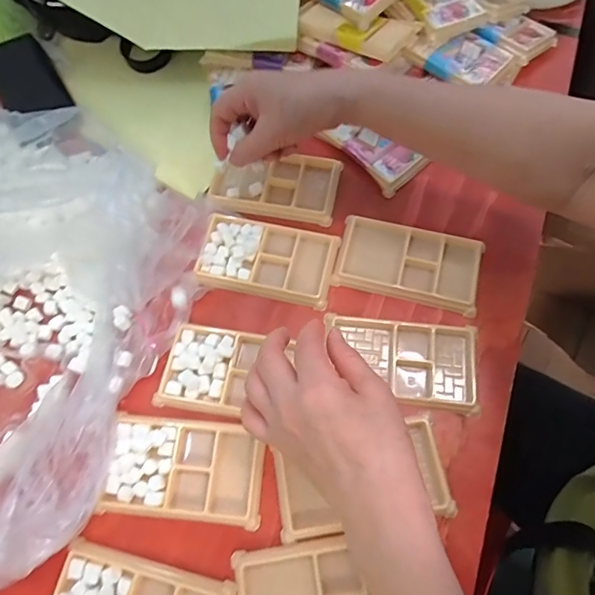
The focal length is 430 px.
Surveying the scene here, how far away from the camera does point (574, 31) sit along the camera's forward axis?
0.546 meters

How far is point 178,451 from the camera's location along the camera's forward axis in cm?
36.4

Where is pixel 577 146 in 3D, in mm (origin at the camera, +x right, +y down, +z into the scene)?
(201, -109, 309)

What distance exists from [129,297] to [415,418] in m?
0.270

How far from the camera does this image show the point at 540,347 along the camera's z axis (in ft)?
2.405

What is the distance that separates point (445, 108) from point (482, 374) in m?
0.228

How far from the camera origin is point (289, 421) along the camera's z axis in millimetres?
261

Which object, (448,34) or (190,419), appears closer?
(190,419)

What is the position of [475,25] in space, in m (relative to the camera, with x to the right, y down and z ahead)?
(0.204, -0.313, 0.495)

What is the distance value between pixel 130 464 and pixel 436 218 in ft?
1.236

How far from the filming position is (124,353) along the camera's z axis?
0.379 metres

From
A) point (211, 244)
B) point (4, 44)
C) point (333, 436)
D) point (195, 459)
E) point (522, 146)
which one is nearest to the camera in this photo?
point (333, 436)

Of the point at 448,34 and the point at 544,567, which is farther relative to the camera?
the point at 448,34

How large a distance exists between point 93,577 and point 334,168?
42.6 cm

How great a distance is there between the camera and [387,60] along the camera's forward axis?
0.469m

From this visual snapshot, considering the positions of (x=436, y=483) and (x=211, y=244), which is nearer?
(x=436, y=483)

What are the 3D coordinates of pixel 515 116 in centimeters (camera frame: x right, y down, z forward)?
(16.2, -13.5, 32.0)

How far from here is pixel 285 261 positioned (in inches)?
16.76

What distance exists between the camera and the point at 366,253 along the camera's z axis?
425mm

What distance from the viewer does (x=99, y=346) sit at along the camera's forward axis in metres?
0.376

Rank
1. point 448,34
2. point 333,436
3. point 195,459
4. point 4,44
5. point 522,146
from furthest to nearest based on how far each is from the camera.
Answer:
point 4,44
point 448,34
point 195,459
point 522,146
point 333,436

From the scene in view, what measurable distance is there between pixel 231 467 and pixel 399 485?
17.1 cm

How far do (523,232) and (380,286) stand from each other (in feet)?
0.516
